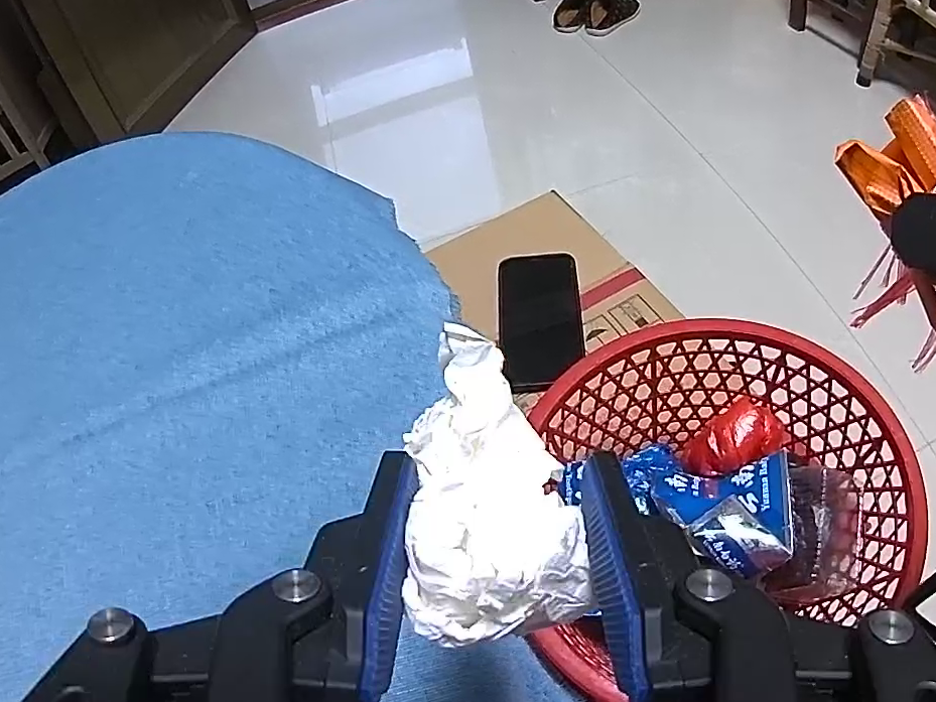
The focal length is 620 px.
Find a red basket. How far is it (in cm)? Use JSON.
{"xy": [888, 477], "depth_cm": 31.1}
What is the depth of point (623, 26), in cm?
179.2
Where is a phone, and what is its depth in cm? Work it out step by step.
Location: (542, 318)
Edge pixels: (498, 327), (580, 319)
Apparent size = sqrt((580 - 498)**2 + (327 - 319)**2) = 82 px
Real size ~ 7.6 cm
Distance from the camera = focal length * real size / apparent size = 620 * 7.6 / 82 = 57.5 cm
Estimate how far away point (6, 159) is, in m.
1.65
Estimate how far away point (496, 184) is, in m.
1.39
